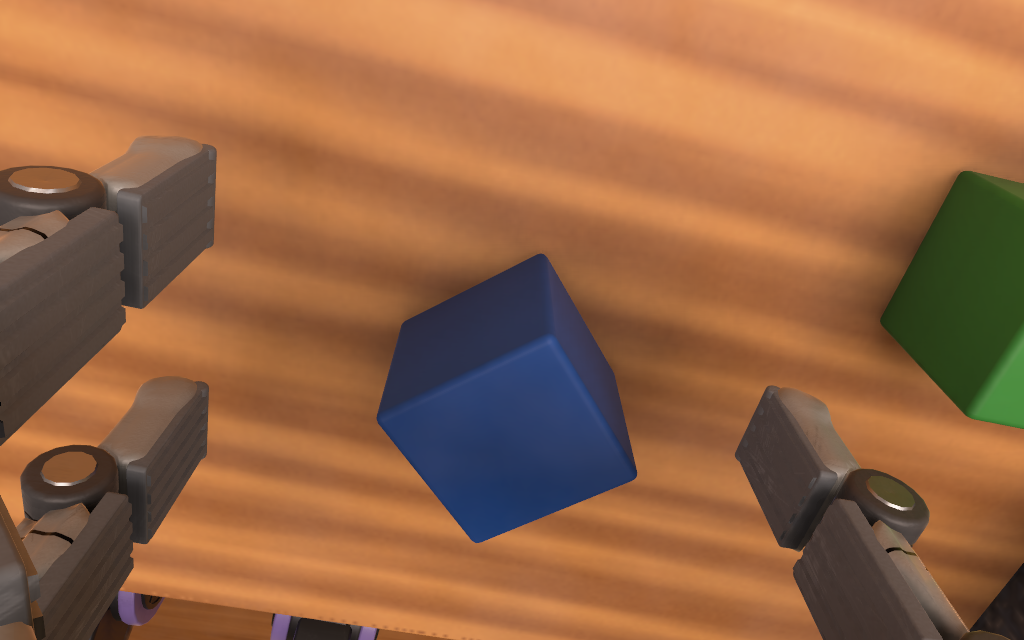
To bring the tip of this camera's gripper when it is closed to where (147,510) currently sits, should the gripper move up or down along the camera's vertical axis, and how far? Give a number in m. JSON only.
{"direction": "down", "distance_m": 0.024}

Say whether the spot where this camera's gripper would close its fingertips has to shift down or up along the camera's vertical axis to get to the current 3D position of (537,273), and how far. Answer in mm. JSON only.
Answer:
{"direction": "up", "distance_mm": 24}

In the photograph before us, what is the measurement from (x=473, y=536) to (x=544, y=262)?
0.070 meters

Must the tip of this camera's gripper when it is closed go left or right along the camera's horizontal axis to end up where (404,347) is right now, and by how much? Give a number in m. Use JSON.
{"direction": "left", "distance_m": 0.023}

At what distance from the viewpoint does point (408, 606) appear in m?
0.252

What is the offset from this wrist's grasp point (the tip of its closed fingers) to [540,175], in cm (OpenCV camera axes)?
(1.1, -4.9, 2.3)

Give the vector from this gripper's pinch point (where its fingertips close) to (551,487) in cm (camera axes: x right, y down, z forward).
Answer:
(1.4, 2.6, 1.3)

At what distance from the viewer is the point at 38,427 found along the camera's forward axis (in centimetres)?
21.4

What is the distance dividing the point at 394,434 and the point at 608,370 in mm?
65

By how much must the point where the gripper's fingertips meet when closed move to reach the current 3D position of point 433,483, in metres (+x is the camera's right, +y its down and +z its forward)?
(-0.014, 0.025, 0.013)

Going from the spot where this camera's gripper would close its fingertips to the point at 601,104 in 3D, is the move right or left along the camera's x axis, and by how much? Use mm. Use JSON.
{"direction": "right", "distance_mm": 25}

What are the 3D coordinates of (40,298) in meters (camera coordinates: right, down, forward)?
(-0.056, -0.003, 0.085)

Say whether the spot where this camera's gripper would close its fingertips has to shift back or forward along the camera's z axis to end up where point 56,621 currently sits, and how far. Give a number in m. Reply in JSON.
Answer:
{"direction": "back", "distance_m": 0.046}

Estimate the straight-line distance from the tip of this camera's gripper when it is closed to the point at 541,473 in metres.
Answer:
0.028

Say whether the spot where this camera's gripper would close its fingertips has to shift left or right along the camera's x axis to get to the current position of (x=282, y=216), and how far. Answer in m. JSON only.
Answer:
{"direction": "left", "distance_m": 0.054}

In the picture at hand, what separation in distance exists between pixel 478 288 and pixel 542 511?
0.192 feet

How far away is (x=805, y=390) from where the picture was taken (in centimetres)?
20.8

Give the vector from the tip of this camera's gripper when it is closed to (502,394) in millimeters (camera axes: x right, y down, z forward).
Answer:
(2, 3, 1)

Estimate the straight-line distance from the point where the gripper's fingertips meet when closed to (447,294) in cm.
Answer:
4.6

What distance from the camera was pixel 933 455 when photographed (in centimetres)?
22.0
